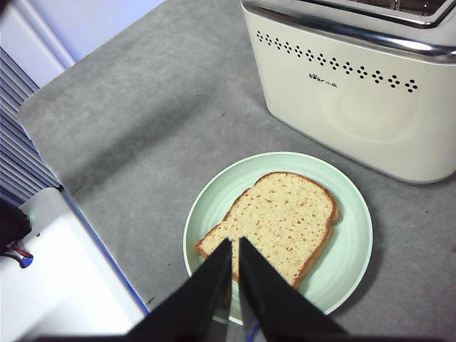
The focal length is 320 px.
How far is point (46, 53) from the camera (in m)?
1.260
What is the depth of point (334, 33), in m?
0.263
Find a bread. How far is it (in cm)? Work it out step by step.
Position in the image: (287, 213)
Opposite edges: (235, 201), (316, 259)
Size in pixels = √((316 - 235)² + (259 - 201)²) = 100 px
Physical size ≈ 11.2 cm
Depth = focal length × physical size / size in pixels = 320 × 11.2 / 100 = 35.8 cm
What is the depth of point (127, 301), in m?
0.362
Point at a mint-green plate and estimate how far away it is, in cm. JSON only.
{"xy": [336, 274], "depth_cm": 31.9}
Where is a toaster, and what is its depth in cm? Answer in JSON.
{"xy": [358, 75], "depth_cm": 27.4}
